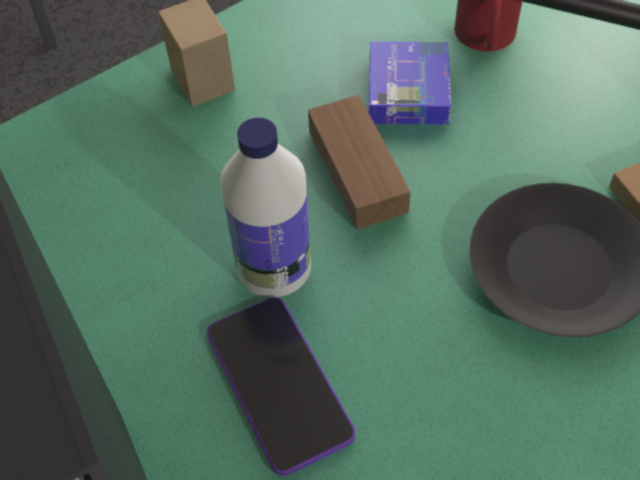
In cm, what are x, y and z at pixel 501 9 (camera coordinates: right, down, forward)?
(17.7, -22.5, 91.6)

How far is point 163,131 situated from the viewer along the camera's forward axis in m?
0.944

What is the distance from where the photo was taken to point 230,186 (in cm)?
72.9

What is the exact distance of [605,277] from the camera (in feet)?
2.716

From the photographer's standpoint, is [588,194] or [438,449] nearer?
[438,449]

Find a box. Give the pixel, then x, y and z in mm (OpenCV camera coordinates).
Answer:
[197,50], at (-118, -183, 907)

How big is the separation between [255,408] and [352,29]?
456 millimetres

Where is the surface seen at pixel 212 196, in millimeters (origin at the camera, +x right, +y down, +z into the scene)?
(-103, -42, 896)

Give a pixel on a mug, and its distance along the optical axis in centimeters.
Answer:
[485,23], 96.3 centimeters

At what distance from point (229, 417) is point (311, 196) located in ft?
0.768

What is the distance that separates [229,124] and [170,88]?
82 millimetres

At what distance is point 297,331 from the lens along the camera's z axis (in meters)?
0.801

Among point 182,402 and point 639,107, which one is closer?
point 182,402

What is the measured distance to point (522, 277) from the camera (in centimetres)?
83.0

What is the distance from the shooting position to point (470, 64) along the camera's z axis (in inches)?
38.78

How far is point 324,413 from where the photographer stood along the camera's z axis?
0.758m

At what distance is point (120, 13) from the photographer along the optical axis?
2299 mm

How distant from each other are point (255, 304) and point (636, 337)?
0.327m

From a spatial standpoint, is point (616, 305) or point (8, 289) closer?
point (8, 289)
